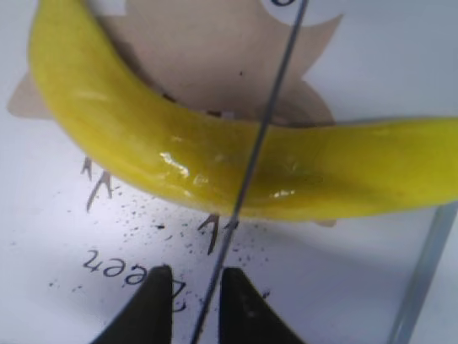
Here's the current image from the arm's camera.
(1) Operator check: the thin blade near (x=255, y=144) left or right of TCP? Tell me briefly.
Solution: For the thin blade near (x=255, y=144), it's right.
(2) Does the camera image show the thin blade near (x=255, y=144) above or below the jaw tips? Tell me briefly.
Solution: In the camera image, the thin blade near (x=255, y=144) is above the jaw tips.
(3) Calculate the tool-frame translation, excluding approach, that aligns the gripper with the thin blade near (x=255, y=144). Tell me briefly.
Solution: You'd move 19 mm to the right and 39 mm up.
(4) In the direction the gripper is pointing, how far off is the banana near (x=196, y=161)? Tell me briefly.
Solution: Estimated 29 mm.
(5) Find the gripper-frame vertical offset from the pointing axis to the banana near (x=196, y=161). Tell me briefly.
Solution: Shift 34 mm up.
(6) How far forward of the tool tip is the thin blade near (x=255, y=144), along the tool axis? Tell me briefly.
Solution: The thin blade near (x=255, y=144) is 33 mm ahead.
